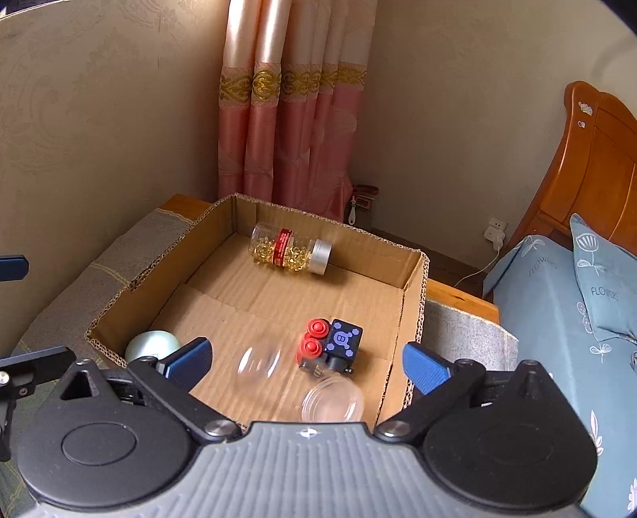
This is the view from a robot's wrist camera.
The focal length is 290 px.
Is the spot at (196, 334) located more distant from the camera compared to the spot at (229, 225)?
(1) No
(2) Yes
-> 1
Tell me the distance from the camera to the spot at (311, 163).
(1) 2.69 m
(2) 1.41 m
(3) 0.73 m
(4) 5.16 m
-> 3
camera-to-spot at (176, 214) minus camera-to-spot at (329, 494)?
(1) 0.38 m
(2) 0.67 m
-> 1
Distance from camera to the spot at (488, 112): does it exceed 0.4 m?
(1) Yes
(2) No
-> 1
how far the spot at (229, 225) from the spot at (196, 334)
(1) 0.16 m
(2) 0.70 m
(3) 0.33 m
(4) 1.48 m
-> 1
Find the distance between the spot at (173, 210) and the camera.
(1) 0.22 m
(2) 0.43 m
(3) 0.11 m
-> 2
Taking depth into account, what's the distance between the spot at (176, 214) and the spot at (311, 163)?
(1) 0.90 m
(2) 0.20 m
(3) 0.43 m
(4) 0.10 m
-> 3
